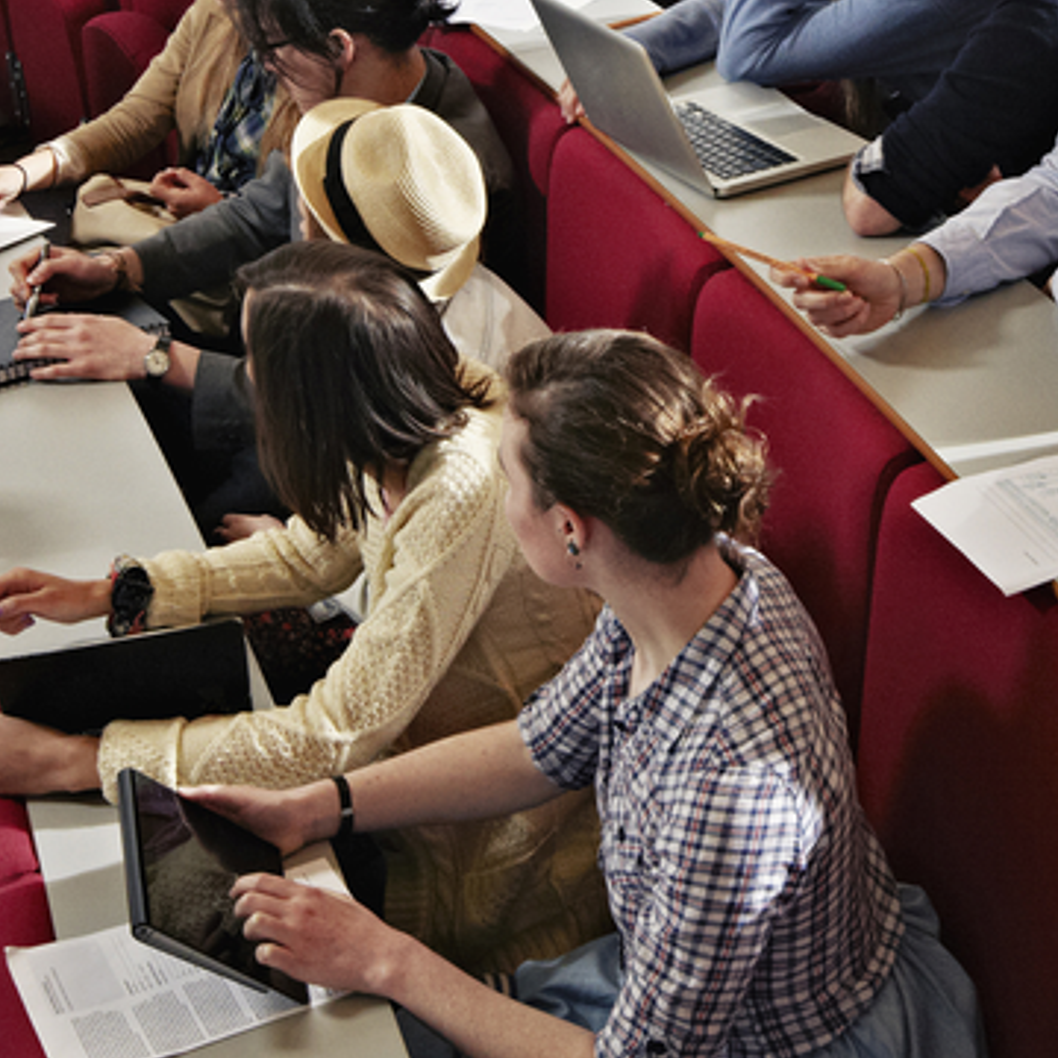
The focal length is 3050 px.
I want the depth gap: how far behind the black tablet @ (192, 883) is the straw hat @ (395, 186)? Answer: 73cm
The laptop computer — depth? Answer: 300cm
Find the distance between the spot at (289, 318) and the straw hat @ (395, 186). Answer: 49cm
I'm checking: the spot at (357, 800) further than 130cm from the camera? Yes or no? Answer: yes
